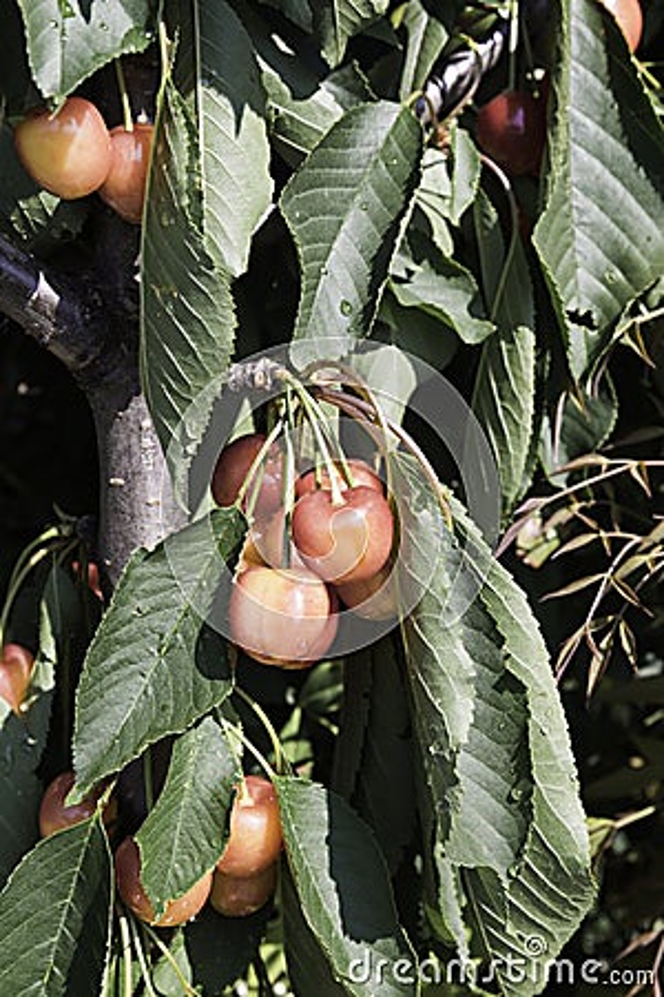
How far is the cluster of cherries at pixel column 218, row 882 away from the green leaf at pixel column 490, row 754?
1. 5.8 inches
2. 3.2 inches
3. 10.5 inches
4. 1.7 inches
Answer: 2.
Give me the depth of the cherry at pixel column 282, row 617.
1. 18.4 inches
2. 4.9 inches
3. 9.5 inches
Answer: 1.
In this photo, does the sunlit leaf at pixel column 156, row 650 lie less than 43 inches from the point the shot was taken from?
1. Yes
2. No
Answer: 1.
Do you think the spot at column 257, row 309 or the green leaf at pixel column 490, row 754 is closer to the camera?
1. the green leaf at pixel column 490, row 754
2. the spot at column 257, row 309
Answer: 1.
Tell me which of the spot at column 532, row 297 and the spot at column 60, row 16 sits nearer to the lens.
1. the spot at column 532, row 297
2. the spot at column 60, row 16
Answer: 2.
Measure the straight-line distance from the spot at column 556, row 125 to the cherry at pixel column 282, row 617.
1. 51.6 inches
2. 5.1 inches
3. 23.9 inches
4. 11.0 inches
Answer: 2.
